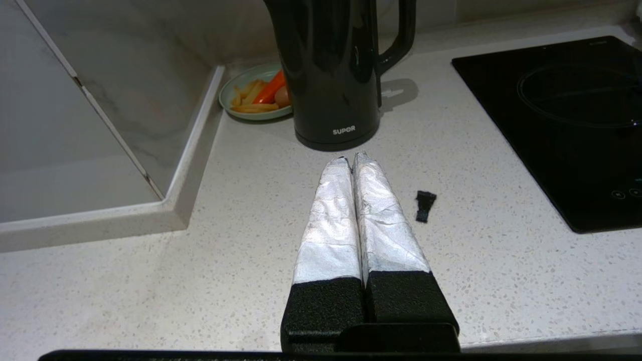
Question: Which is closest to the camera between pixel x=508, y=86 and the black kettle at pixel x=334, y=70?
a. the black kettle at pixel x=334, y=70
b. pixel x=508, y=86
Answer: a

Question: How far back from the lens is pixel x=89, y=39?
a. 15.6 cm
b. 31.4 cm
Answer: b

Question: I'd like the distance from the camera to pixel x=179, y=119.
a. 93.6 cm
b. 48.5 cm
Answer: b

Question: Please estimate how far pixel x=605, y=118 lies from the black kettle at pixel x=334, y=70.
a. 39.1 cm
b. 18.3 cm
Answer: a

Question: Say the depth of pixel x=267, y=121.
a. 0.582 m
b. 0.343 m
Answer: a

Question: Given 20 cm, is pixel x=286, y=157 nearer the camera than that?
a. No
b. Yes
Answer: a

